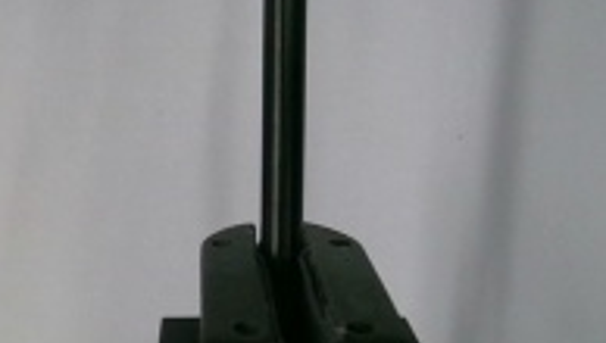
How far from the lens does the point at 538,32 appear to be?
161mm

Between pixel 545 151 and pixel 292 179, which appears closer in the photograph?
pixel 292 179

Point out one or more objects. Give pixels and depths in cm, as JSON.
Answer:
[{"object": "stick", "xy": [285, 57], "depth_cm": 9.3}]

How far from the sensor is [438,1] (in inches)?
6.81

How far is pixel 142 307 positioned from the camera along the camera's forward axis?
181 millimetres

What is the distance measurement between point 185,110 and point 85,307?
64 millimetres

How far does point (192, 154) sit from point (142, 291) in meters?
0.041

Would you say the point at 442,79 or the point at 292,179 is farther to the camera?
the point at 442,79

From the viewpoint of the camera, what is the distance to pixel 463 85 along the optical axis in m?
0.164

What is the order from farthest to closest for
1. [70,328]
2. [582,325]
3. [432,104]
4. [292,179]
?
[70,328]
[432,104]
[582,325]
[292,179]

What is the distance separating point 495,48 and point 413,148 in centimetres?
2.8

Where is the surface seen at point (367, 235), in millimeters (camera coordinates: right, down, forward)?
(14, 15, 162)

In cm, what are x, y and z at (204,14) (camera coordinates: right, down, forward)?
(-2.9, -4.6, 20.2)

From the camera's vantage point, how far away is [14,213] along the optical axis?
211 millimetres

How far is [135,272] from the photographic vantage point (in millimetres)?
185

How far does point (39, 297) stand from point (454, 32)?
138 millimetres

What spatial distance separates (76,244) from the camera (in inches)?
7.75

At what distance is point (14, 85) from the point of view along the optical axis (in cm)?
22.7
